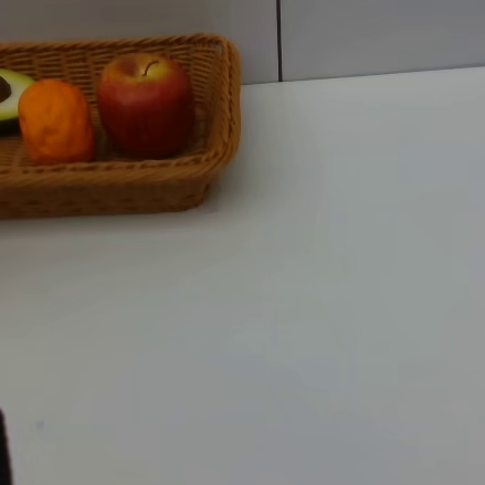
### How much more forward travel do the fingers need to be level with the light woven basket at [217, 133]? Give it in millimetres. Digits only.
443

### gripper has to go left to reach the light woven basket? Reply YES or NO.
YES.

